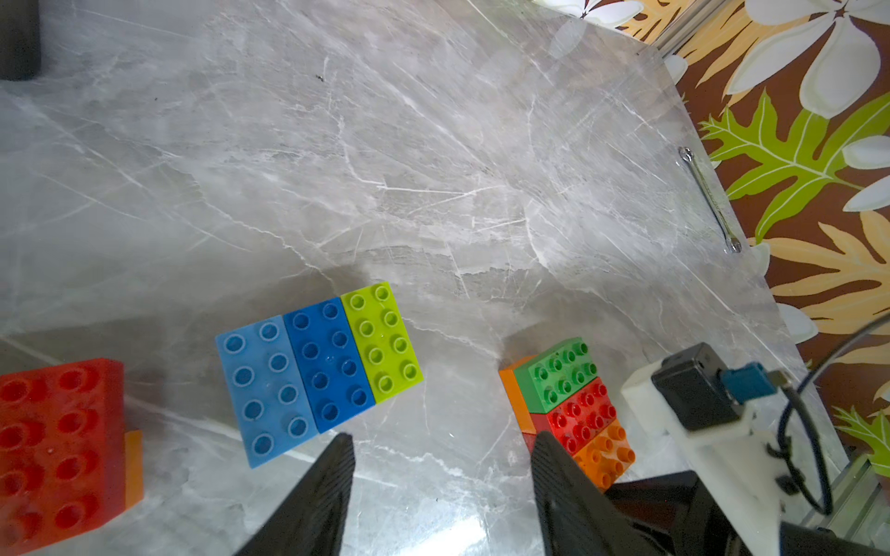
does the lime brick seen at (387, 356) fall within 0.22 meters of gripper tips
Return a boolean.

True

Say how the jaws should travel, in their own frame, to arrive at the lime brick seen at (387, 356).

Left: 0.033 meters; down: 0.038 meters; forward: 0.085 meters

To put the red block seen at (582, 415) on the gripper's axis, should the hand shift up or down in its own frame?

Down

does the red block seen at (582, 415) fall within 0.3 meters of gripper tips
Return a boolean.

True

